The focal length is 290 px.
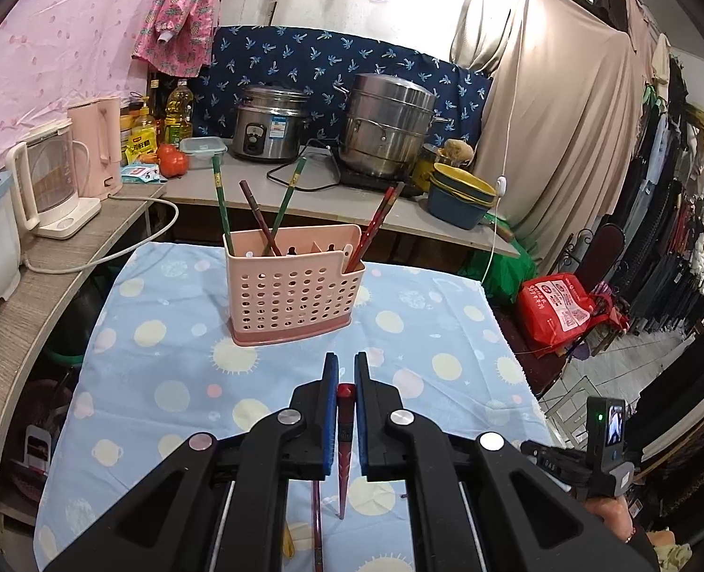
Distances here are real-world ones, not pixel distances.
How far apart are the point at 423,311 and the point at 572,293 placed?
983 mm

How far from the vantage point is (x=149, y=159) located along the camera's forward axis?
0.648 metres

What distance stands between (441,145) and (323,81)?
1.808ft

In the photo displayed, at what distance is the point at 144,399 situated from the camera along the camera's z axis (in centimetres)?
27.0

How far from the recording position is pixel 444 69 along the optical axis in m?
0.921

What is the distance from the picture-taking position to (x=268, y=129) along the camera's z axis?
79.4cm

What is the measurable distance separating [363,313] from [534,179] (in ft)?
3.700

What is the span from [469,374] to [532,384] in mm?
647

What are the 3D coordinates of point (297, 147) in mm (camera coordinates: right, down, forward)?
(-191, -492, 931)

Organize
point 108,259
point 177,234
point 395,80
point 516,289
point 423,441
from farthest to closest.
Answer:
point 516,289, point 177,234, point 395,80, point 108,259, point 423,441

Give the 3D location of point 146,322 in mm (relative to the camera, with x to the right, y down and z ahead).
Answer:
(-311, 56, 356)

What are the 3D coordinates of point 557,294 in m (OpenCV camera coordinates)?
(0.851, 0.035, 0.979)

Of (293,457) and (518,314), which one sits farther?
(518,314)

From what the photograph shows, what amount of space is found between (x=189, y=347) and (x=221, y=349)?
0.048 metres

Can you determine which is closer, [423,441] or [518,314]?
[423,441]

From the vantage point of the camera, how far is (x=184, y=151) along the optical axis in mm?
687

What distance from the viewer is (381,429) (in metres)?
0.077

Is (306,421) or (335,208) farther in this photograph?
(335,208)

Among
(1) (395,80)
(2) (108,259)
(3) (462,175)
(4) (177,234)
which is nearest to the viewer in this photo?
(2) (108,259)

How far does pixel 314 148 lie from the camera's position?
1178 mm

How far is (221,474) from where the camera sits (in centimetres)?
6.3

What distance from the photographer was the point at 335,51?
2.804ft

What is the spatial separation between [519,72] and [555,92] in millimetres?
186
